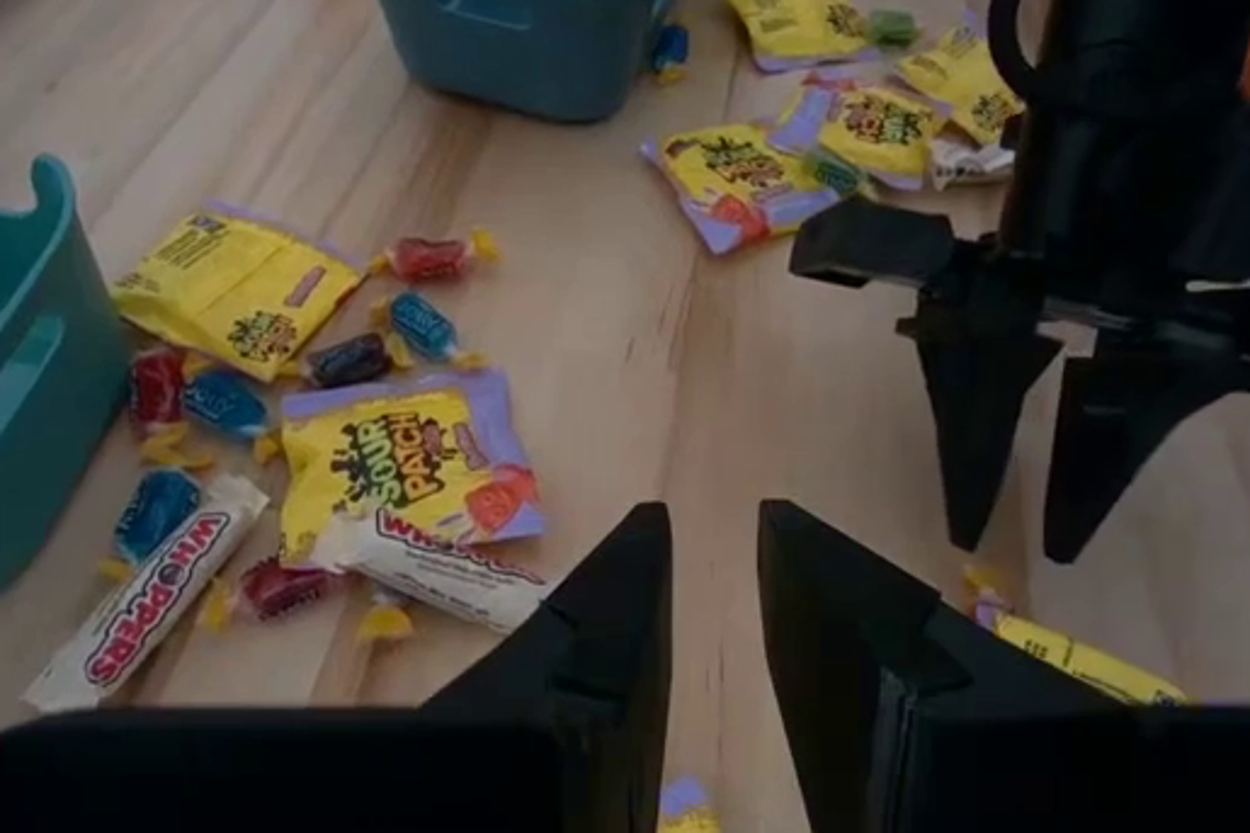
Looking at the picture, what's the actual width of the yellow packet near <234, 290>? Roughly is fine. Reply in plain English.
Width-wise, the yellow packet near <234, 290> comes in at 7 cm.
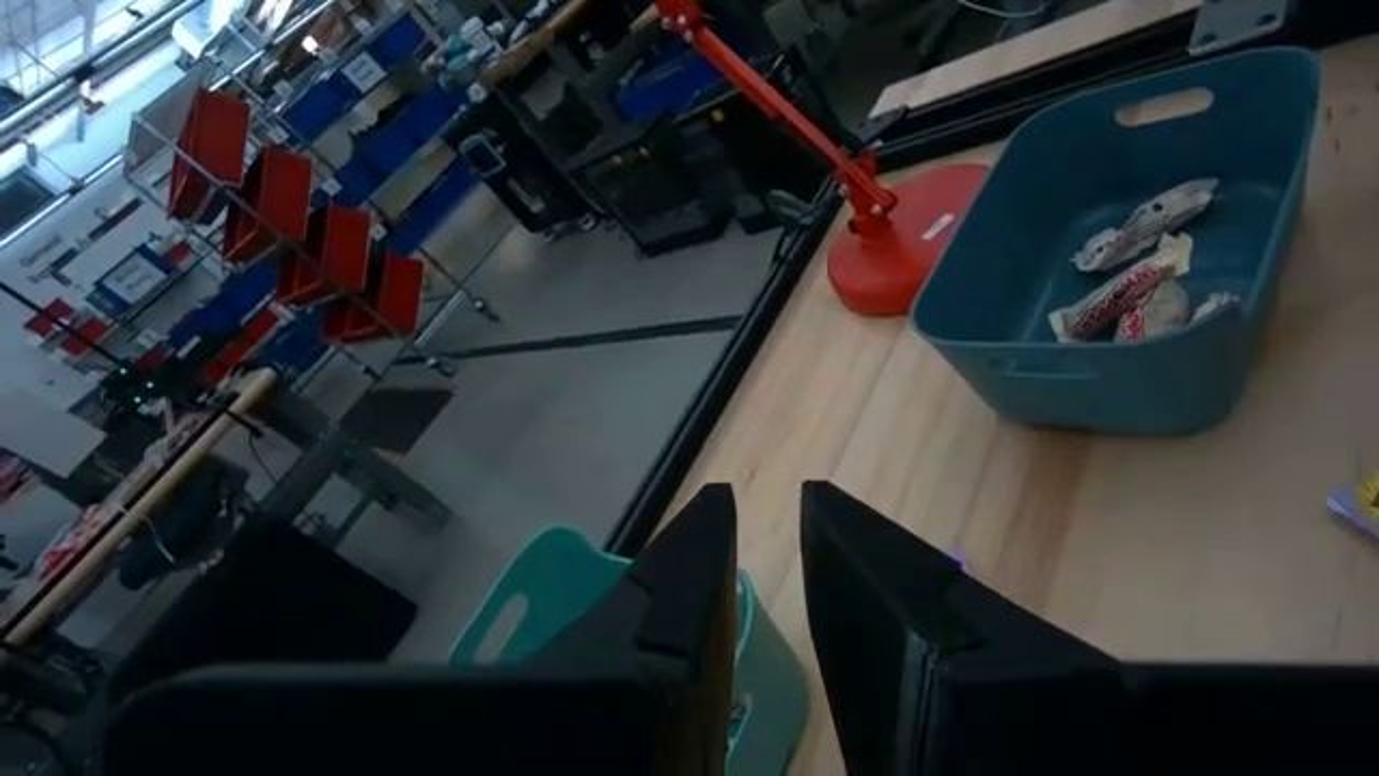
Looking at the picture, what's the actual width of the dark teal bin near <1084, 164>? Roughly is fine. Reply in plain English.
Width-wise, the dark teal bin near <1084, 164> comes in at 15 cm.
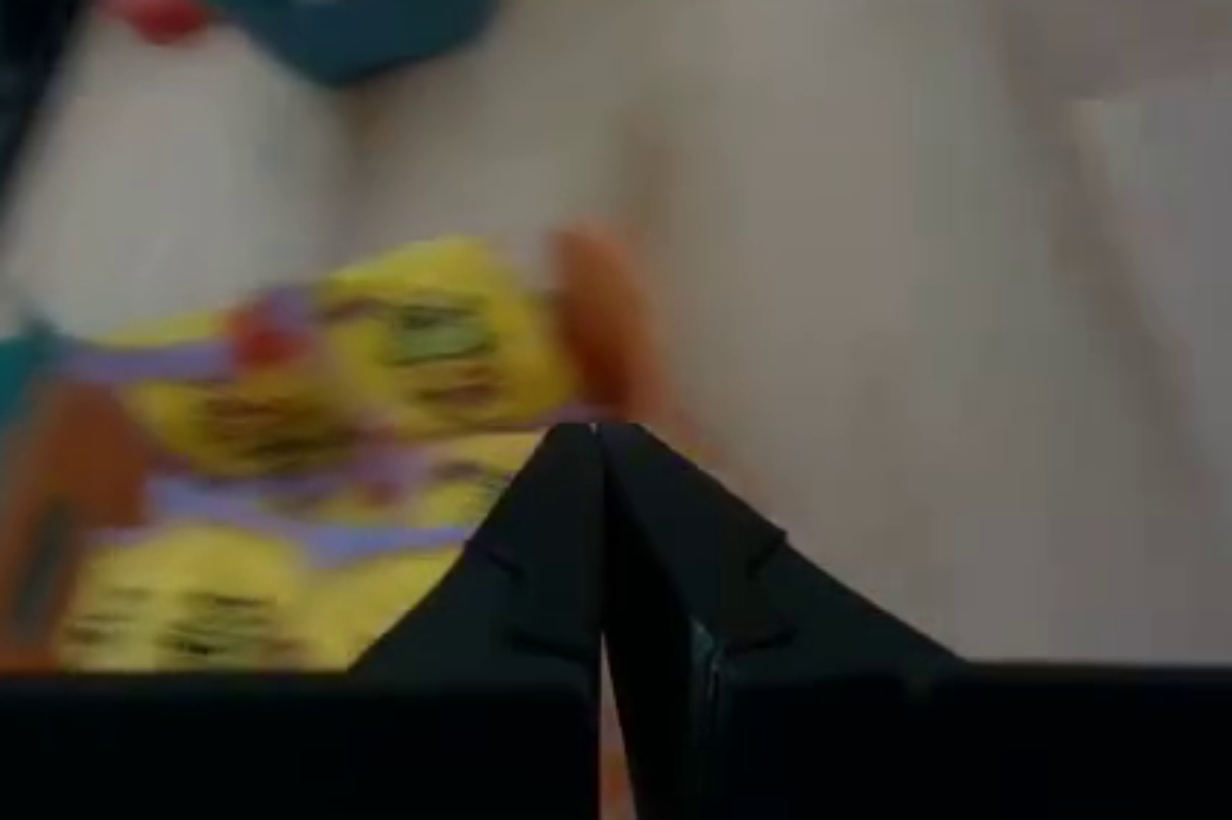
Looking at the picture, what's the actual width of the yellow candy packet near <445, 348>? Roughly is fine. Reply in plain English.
Width-wise, the yellow candy packet near <445, 348> comes in at 6 cm.
